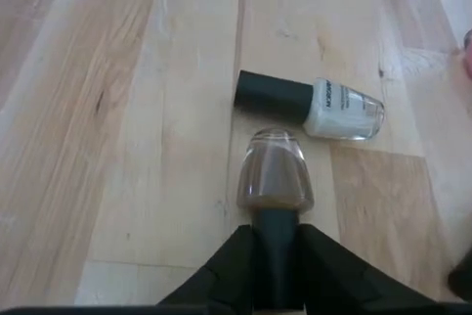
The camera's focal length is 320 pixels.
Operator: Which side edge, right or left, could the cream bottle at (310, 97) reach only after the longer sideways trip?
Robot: left
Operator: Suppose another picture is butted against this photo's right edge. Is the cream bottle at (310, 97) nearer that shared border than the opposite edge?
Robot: yes
